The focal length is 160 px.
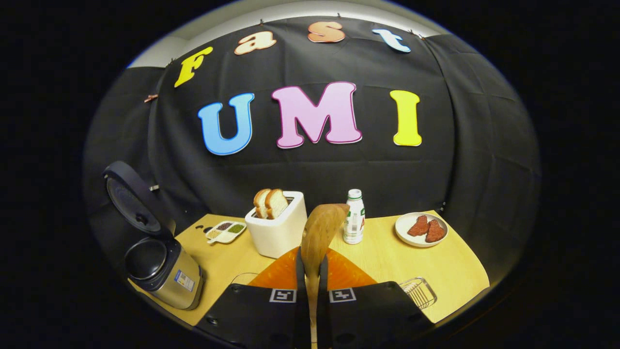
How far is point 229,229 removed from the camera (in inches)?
21.93

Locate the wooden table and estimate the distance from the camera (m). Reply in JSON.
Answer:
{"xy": [387, 261], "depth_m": 0.351}

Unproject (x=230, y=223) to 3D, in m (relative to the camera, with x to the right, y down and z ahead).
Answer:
(-0.358, 0.229, 0.602)

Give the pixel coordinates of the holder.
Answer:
(419, 292)

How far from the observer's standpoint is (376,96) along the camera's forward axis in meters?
0.57

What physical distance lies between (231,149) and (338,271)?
724 millimetres

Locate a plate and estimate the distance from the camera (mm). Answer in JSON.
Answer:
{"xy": [405, 236], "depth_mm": 429}

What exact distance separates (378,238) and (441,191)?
58.5 centimetres

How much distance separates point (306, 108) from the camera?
0.60 meters

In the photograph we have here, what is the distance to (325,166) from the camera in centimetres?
66.9

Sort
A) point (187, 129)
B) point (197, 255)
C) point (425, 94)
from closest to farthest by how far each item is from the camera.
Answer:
point (197, 255) < point (425, 94) < point (187, 129)

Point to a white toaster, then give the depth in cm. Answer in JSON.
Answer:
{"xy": [278, 230], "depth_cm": 38.1}

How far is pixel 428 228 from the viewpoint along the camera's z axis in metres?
0.41

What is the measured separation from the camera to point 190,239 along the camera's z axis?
0.47 meters

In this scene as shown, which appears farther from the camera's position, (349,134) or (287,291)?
(349,134)

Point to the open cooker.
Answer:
(162,269)

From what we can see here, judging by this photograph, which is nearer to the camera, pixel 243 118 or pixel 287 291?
pixel 287 291

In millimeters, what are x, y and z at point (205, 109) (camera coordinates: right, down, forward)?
(-542, -402, 586)

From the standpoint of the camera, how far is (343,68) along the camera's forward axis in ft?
1.77

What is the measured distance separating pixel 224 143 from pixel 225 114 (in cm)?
16.7

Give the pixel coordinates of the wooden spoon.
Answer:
(322,225)

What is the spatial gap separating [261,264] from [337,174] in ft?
1.65

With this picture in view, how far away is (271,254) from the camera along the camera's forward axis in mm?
416
